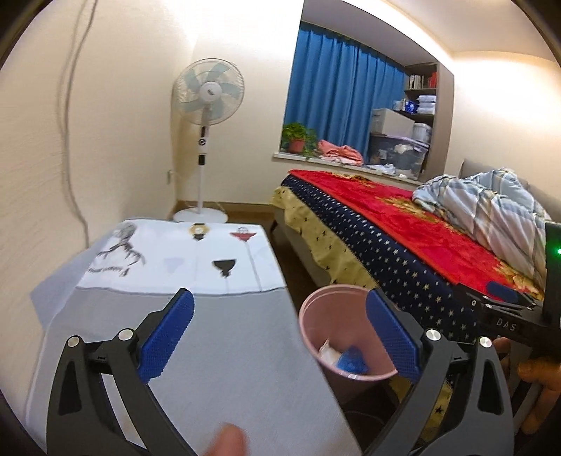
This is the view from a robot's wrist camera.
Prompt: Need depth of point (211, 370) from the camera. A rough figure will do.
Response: 10 in

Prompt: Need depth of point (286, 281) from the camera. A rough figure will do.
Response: 42 in

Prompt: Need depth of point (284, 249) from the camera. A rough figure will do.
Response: 53 in

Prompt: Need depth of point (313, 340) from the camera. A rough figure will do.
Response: 20 in

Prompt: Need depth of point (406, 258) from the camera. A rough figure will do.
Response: 17 in

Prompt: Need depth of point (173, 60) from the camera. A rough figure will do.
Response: 30 in

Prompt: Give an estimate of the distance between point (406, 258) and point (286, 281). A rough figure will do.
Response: 29 in

